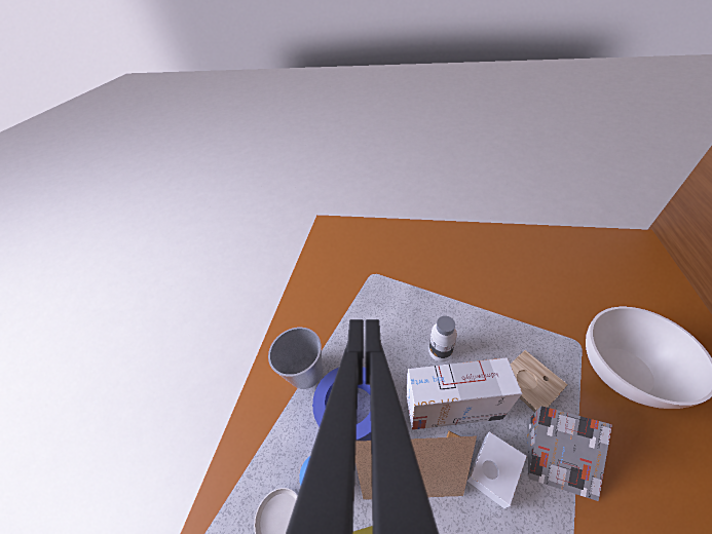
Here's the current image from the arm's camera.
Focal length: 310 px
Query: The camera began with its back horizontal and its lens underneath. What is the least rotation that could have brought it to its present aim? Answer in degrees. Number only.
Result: 43
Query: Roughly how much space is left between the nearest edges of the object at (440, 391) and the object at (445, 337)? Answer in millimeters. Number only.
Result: 54
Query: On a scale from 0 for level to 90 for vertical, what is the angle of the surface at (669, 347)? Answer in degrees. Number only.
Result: 64
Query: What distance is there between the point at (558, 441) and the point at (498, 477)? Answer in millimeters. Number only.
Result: 99
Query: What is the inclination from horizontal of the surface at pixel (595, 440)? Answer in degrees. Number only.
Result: 42
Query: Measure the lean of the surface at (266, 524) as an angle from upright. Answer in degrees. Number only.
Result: 90
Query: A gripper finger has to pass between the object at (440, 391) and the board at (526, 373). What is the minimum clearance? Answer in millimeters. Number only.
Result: 22
